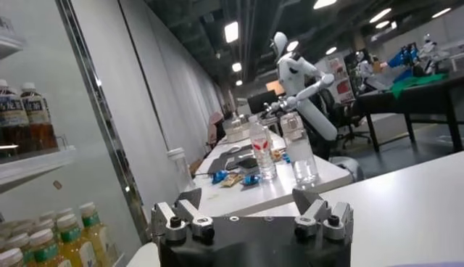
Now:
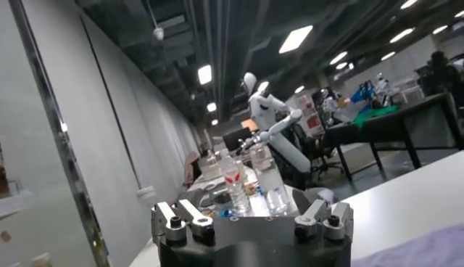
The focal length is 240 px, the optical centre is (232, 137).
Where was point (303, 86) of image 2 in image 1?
[335, 47]
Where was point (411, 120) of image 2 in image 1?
[457, 92]
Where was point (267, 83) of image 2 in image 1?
[296, 42]
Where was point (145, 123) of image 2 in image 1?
[171, 82]
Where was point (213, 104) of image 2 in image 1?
[238, 64]
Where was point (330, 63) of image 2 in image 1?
[370, 21]
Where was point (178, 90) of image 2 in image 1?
[204, 48]
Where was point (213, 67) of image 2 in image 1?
[240, 24]
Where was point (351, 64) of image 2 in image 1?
[394, 22]
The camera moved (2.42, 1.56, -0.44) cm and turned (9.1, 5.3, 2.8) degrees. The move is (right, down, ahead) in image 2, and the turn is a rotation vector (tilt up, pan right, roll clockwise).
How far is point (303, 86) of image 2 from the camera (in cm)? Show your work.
In image 1: (335, 47)
Lens distortion: small
Corrected for the turn = (335, 47) rotated by (-9.1, -5.3, -2.8) degrees = (302, 87)
Shift in x = 302 - 303 = -1 px, too small to triangulate
Depth: about 809.2 cm
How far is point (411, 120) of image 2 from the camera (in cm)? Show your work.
In image 1: (457, 92)
Lens distortion: small
Corrected for the turn = (457, 92) rotated by (-9.1, -5.3, -2.8) degrees = (414, 123)
Shift in x = 414 - 411 = 3 px, too small to triangulate
Depth: about 209.4 cm
